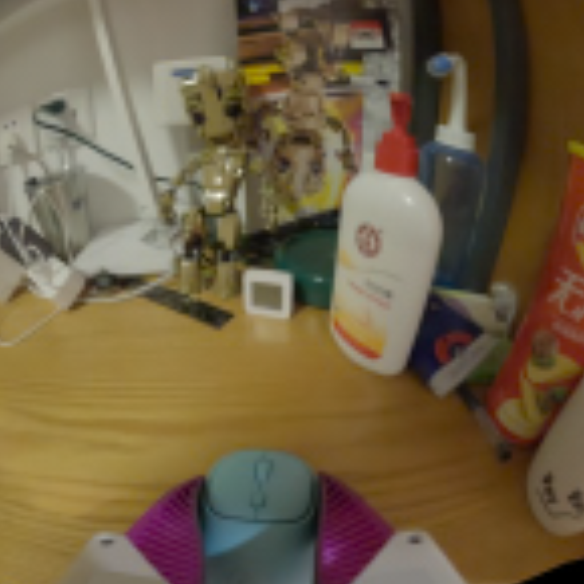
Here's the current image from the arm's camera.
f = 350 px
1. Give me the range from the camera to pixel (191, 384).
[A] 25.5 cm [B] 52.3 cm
A
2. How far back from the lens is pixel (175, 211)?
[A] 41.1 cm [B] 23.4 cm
A
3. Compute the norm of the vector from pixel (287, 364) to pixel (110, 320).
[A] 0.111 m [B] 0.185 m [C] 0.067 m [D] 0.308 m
B
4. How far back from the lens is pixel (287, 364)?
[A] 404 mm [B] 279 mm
B
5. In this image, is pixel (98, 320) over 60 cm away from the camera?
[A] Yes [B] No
B
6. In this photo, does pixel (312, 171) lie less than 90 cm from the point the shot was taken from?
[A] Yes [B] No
A
